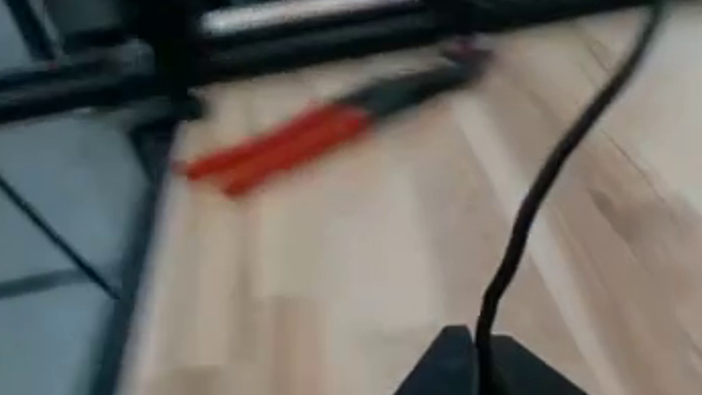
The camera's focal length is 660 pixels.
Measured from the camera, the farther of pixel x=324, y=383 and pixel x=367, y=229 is pixel x=367, y=229.
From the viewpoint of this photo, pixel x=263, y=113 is 480 millimetres away.
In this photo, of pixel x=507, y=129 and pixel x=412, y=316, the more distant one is pixel x=507, y=129.
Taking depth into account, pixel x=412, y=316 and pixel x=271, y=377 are 64 millimetres apart.
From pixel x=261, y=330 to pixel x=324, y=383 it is 45 millimetres.
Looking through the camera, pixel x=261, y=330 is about 292 millimetres away.
